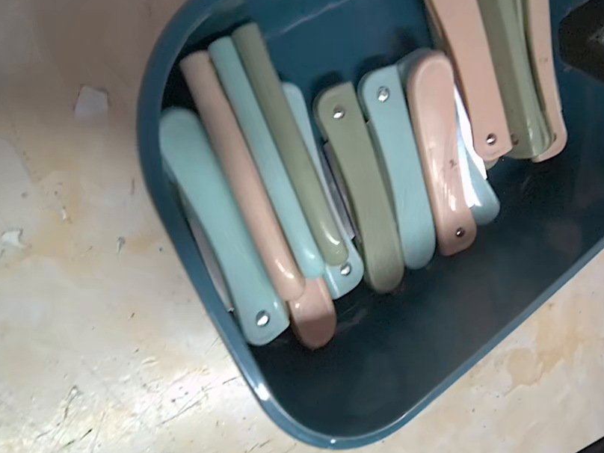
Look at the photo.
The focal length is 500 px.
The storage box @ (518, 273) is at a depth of 24.4 cm.
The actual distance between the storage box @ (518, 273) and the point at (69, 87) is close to 21.1 cm.
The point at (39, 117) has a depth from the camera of 18.7 cm.
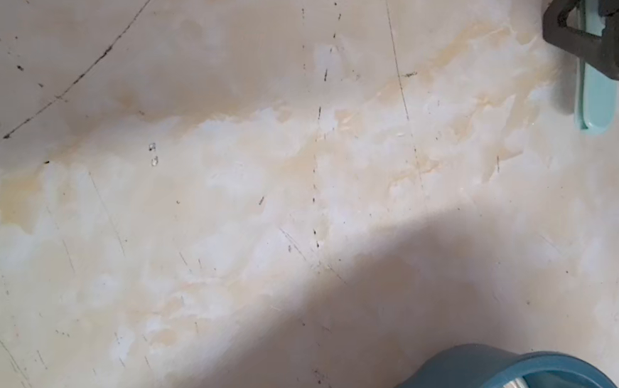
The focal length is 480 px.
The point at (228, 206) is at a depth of 20.5 cm.
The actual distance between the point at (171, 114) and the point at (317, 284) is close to 9.0 cm.
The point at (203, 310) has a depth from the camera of 20.2 cm.
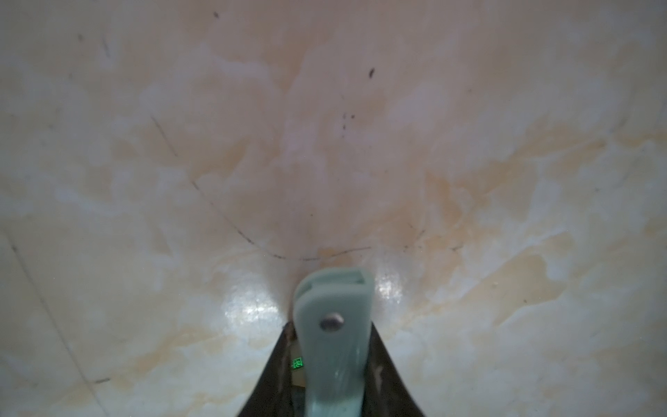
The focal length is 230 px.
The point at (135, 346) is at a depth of 9.3 cm.
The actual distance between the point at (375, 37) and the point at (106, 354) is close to 14.6 cm.
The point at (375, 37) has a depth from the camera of 6.6 cm.
